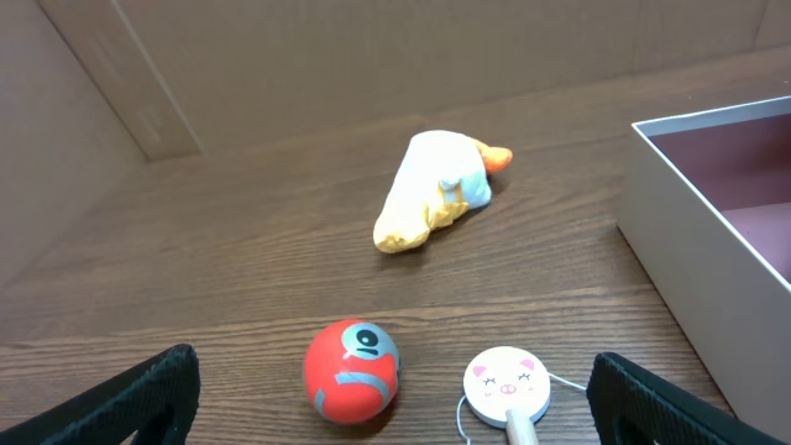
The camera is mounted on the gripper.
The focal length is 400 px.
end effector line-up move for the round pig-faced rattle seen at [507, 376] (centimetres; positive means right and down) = (7, 12)
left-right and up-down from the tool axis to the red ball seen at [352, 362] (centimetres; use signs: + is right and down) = (-2, 9)
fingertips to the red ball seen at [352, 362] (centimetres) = 13
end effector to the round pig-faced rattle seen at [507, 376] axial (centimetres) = 10
